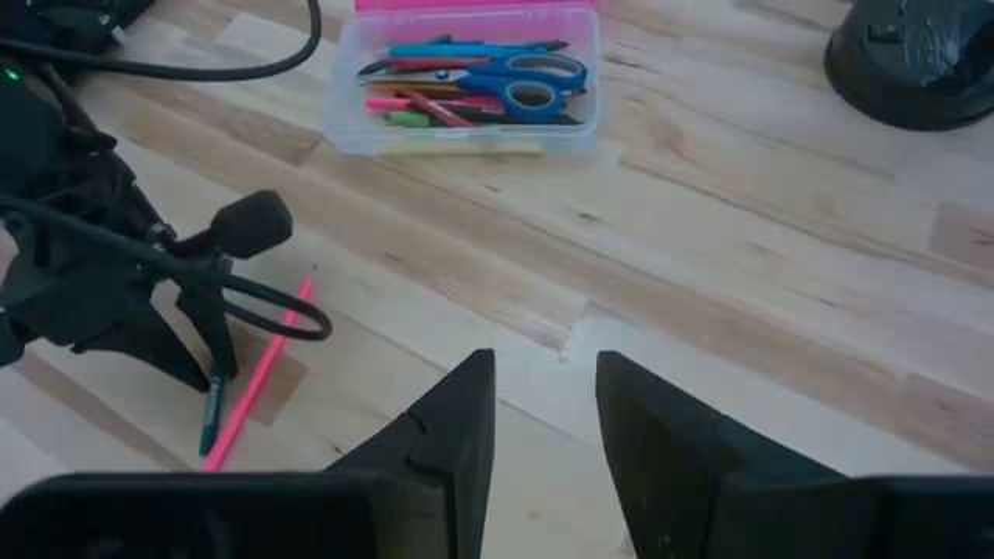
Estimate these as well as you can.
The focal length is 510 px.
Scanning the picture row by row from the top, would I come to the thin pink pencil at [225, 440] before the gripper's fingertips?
No.

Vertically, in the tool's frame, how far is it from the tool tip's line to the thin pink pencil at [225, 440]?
6.2in down.

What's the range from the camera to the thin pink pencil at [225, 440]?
Roughly 12.9in.

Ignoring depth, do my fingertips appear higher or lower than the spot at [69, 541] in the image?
Higher.

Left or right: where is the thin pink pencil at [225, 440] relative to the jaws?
Left.

